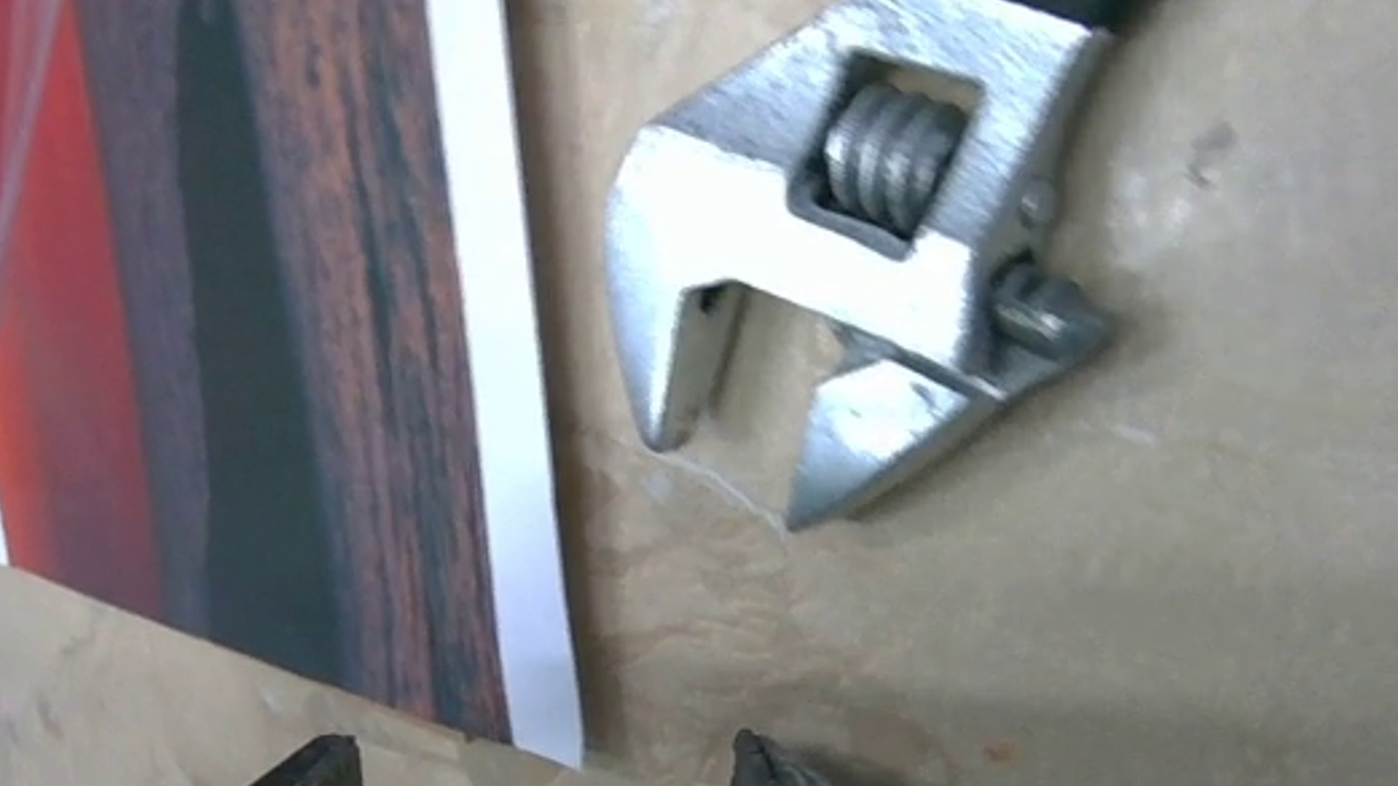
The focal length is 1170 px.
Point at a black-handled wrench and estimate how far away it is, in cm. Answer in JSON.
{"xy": [838, 186], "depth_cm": 11.6}
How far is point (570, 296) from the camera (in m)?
0.16
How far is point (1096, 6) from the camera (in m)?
0.10
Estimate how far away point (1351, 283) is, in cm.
9.4
